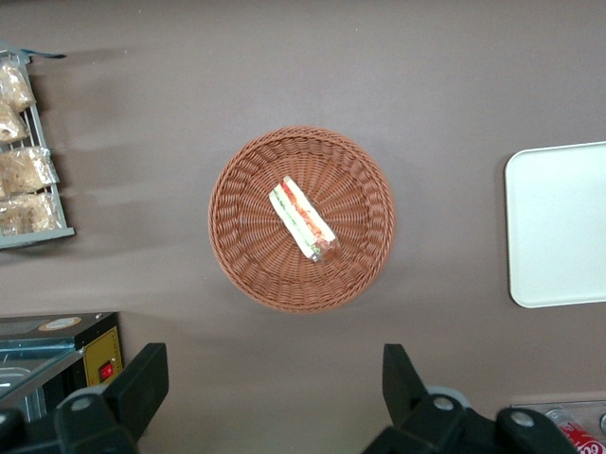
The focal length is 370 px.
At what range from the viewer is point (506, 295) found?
0.627 m

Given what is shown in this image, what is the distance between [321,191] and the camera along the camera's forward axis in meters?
0.609

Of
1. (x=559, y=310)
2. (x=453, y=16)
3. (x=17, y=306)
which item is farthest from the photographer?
(x=17, y=306)

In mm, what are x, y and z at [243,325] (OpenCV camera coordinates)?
(-110, 168, 657)

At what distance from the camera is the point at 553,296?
0.622 meters

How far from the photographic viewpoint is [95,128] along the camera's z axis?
63.0 centimetres

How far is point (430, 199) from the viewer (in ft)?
2.021

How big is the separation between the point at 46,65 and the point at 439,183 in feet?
2.281

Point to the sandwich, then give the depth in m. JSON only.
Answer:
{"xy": [304, 218], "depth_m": 0.547}

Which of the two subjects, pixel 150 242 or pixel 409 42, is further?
pixel 150 242

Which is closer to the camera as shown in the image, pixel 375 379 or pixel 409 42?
pixel 409 42

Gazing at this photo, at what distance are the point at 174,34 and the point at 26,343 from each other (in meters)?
0.540

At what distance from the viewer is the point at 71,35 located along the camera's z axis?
24.23 inches

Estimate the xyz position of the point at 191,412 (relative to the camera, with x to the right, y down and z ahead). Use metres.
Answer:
(-0.212, 0.338, 0.681)

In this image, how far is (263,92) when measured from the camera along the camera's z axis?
0.610 meters

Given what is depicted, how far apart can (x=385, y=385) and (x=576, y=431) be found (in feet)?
2.208

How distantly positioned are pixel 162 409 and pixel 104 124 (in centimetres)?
52.6

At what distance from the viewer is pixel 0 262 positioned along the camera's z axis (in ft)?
2.183

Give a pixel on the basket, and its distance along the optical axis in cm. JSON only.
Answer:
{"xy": [237, 261], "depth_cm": 60.9}
